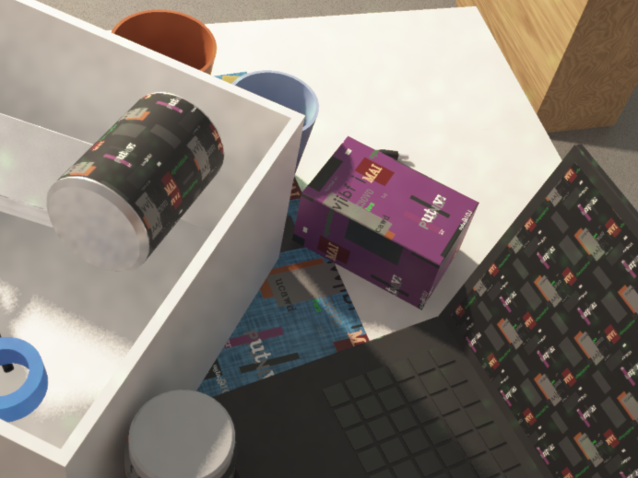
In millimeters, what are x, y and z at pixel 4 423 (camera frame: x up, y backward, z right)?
(-97, -504, -166)

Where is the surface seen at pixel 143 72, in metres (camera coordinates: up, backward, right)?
(0.123, -0.704, -0.129)

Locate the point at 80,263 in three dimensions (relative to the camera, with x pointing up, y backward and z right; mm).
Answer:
(-20, -773, -192)

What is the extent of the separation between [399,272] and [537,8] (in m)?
1.115

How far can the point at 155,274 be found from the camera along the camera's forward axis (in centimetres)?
77.7

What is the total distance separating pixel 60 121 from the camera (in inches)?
31.05

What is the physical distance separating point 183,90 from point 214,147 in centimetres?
7.7

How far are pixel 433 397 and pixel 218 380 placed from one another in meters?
0.165

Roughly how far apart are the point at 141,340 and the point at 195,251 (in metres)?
0.255

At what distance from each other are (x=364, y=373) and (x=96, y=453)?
25.7cm

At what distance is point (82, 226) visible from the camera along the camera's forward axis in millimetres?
599

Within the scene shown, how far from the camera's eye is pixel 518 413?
2.361 feet

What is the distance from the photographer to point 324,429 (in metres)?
0.703

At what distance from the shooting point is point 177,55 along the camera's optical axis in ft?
2.803

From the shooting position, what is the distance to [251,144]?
2.330 feet

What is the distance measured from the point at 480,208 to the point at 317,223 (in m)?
0.175

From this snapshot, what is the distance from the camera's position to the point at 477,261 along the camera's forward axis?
83.8 centimetres

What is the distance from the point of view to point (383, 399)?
28.54 inches
